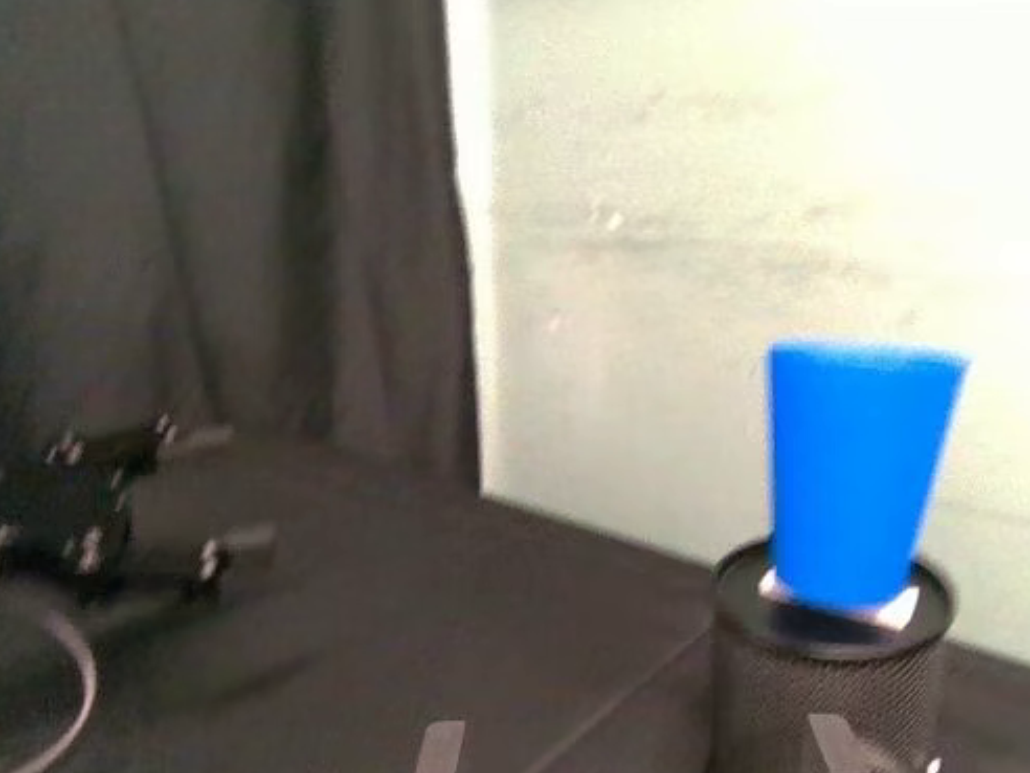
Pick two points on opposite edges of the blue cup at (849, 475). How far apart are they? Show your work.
True size ≈ 4.9 cm
Edges: (773, 475), (932, 475)
Size in the image = 932 - 773 = 159 px
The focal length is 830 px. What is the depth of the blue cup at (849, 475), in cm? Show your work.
Distance from the camera = focal length * true size / size in the image = 830 * 4.9 / 159 = 25.6 cm
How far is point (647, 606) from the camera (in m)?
0.479
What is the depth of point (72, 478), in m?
0.345
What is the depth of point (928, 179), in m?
0.646
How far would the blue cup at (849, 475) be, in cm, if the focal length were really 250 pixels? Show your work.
Distance from the camera = focal length * true size / size in the image = 250 * 4.9 / 159 = 7.7 cm
